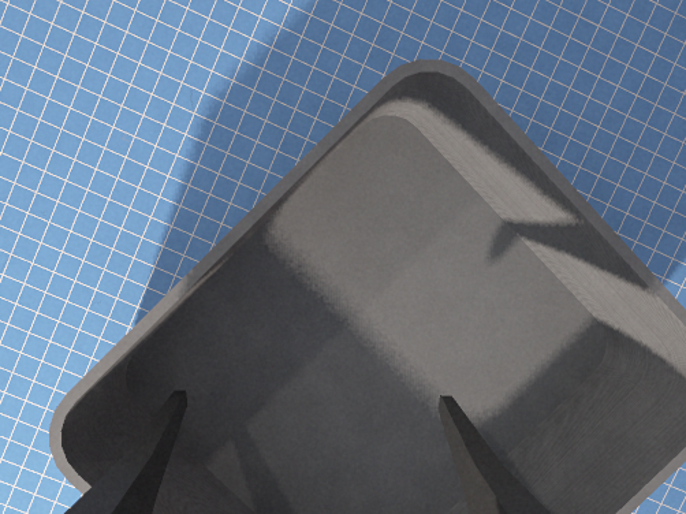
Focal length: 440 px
Q1. Let me know the depth of point (487, 125).
A1. Roughly 12.7 centimeters.

Q2. Point (207, 78) and point (644, 208): how much farther off is the second one?
A2. Roughly 2.5 centimeters.

Q3. From the camera, how far is the bin at (375, 343)?
A3. Roughly 17.2 centimeters.

Q4. How much distance separates the camera from point (547, 55)?
A4. Roughly 17.4 centimeters.

Q5. Point (616, 28) is how far from the camera?
A5. Roughly 17.7 centimeters.

Q6. How far does the camera sit from point (507, 373)?
A6. Roughly 17.9 centimeters.

Q7. camera to point (394, 75) distance pls
A7. Roughly 11.8 centimeters.

